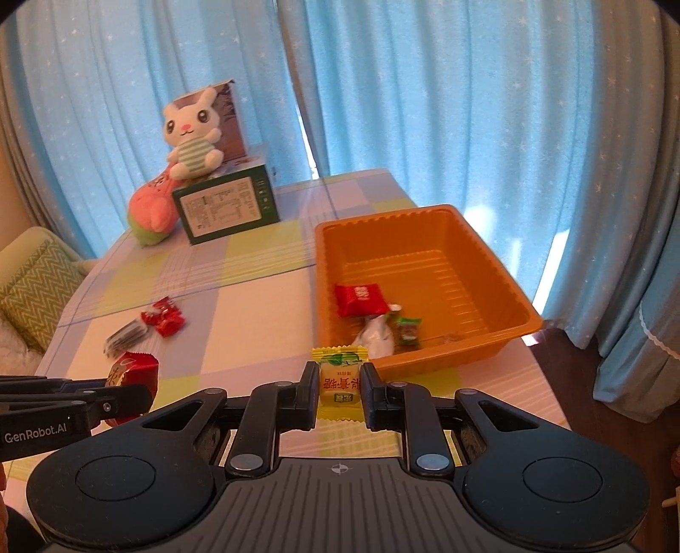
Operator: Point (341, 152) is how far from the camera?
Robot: 33.7 in
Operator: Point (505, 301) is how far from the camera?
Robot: 12.3 in
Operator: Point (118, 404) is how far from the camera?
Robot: 5.6 in
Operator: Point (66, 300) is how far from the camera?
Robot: 37.7 in
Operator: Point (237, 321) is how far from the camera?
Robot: 16.9 in
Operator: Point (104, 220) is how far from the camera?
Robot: 44.2 in
